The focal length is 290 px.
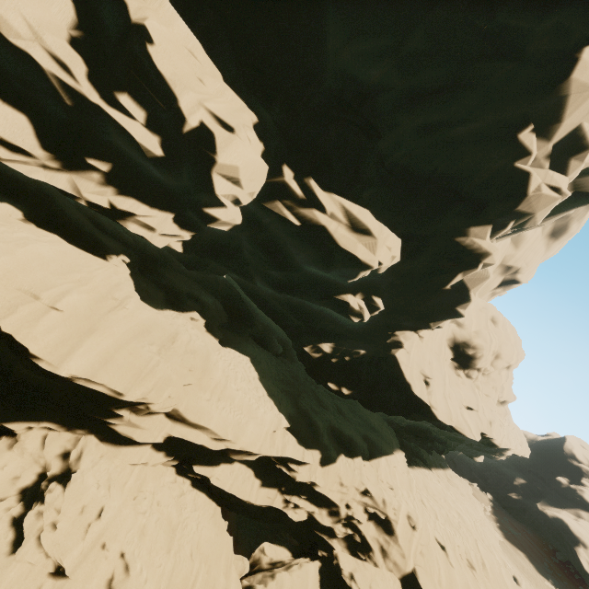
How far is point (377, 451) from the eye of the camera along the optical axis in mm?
19953

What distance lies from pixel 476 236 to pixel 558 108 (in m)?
6.03

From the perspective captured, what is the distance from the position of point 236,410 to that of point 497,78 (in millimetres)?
18399

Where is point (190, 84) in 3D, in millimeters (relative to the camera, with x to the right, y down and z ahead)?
(-3153, -6348, 8891)

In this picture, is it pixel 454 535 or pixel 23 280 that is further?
pixel 454 535

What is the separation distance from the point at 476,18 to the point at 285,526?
1019 inches

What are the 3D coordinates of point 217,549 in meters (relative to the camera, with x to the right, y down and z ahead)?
(-3.13, 10.41, 12.01)

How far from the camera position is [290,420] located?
664 inches

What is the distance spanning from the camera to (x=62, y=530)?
8508mm

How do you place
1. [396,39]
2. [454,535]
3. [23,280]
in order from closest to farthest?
1. [23,280]
2. [396,39]
3. [454,535]

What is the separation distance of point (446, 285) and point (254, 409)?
12962 mm

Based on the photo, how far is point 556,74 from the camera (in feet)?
38.7

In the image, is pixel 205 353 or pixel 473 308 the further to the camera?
pixel 473 308

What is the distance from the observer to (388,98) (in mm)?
13641

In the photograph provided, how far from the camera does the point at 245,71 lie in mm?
12234

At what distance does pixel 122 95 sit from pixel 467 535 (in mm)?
30281

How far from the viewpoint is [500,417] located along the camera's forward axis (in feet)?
69.8

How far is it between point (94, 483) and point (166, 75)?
41.8ft

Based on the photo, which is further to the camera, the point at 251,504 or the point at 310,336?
the point at 310,336

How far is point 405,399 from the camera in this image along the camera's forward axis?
16.7 m

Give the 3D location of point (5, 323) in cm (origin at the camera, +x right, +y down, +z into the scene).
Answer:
(-790, 79, 804)

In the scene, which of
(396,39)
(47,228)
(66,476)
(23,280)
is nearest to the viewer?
(23,280)

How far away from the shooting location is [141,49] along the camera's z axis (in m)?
7.87
